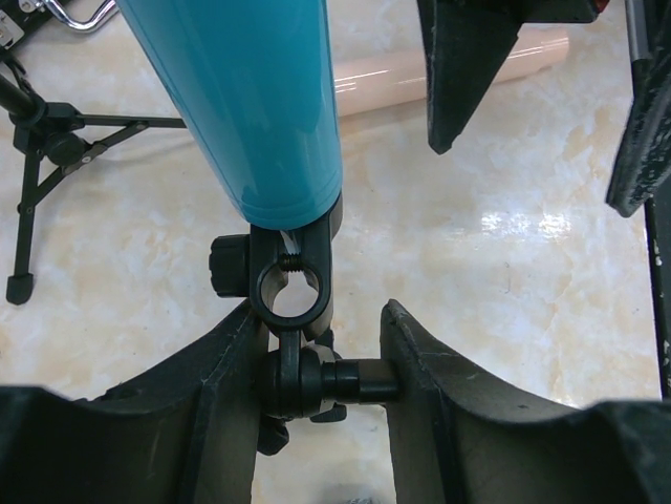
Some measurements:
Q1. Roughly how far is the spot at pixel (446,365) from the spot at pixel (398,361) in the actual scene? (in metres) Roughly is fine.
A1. The distance of the spot at pixel (446,365) from the spot at pixel (398,361) is about 0.02 metres.

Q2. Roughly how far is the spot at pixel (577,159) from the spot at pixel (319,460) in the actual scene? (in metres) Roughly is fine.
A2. The distance of the spot at pixel (577,159) from the spot at pixel (319,460) is about 0.27 metres.

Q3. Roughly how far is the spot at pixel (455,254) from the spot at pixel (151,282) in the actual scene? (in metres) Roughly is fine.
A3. The distance of the spot at pixel (455,254) from the spot at pixel (151,282) is about 0.21 metres.

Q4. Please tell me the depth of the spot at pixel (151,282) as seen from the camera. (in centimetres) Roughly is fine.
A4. The distance from the camera to the spot at pixel (151,282) is 31 centimetres.

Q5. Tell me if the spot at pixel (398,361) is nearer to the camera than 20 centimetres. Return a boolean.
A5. True

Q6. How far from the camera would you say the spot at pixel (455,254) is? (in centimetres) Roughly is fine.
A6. Seen from the camera, the spot at pixel (455,254) lies at a depth of 31 centimetres.

